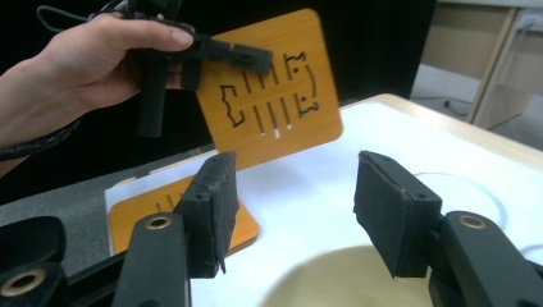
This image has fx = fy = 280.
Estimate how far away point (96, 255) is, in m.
1.050
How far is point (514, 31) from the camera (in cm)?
129.1
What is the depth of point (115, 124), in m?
1.090
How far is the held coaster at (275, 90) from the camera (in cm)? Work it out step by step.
True size ~ 14.3 cm
Edges: (201, 110), (331, 70)
Size in the image = sqrt((331 - 201)**2 + (110 - 70)**2) = 136 px
Depth = focal length * true size / size in the image = 280 * 14.3 / 136 = 29.4 cm
